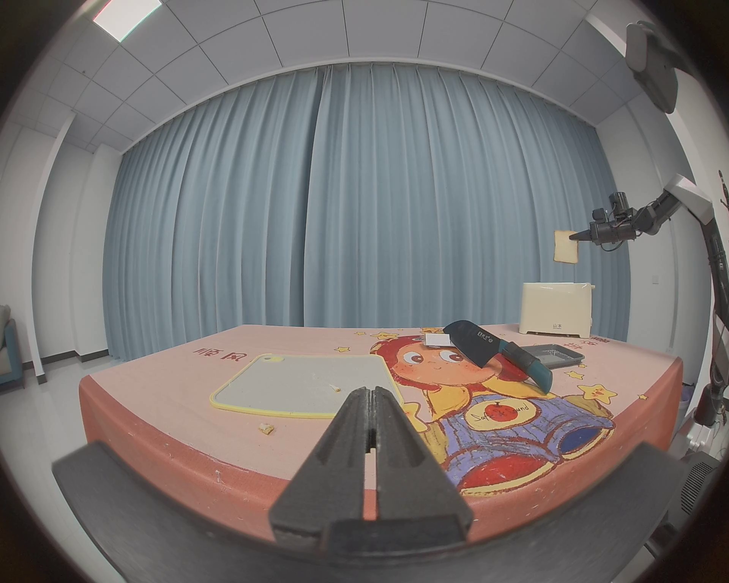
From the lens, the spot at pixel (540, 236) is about 43.2 inches away.
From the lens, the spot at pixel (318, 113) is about 44.4 inches away.
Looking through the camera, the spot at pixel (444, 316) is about 44.9 inches away.
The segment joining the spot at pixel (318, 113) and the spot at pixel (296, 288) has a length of 50.8 inches.
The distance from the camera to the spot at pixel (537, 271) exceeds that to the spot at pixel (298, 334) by 21.5 inches.
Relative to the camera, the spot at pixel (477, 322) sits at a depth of 45.2 inches.
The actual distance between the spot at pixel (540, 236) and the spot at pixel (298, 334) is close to 64.4 inches.
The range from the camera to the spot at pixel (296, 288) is 45.3 inches.
